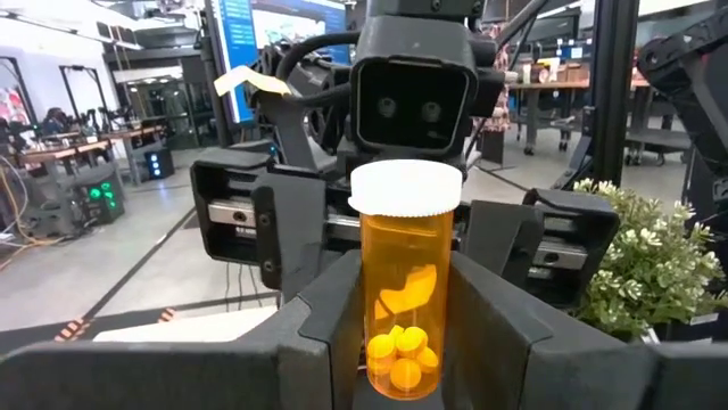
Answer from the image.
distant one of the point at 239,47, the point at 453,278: the point at 239,47
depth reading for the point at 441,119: 15.5 centimeters
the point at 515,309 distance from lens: 6.9 centimeters
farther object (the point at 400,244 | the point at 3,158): the point at 3,158
